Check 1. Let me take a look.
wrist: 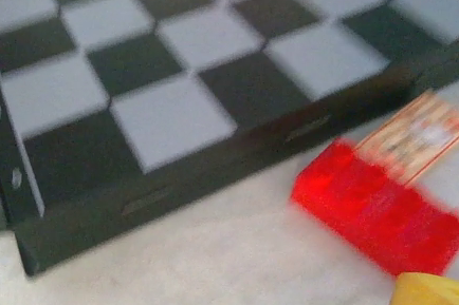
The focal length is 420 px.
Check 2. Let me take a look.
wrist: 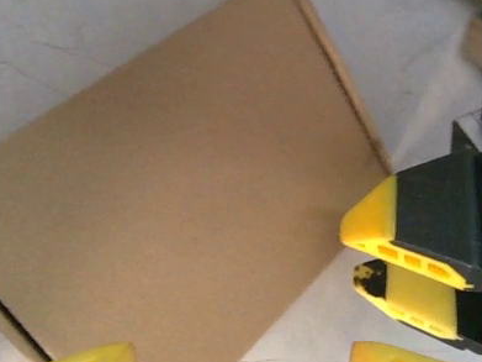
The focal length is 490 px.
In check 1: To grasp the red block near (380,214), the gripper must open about 31 millimetres.
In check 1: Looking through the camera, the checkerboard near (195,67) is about 191 millimetres away.
